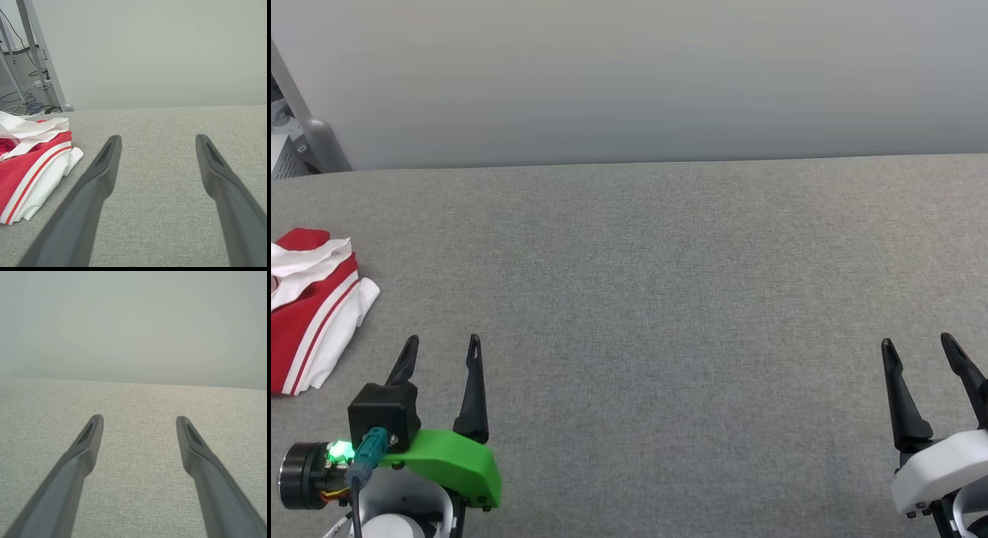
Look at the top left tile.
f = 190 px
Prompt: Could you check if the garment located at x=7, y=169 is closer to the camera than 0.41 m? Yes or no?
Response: yes

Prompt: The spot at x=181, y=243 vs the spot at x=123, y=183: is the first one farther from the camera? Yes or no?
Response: no

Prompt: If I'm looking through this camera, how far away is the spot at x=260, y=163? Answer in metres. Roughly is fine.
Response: Close to 0.27 m.

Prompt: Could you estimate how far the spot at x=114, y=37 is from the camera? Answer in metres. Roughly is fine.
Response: I'd say 0.58 m.

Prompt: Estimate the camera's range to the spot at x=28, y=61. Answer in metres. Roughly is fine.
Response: That's 2.40 m.

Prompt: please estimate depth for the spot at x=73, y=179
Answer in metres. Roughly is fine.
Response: About 0.29 m.

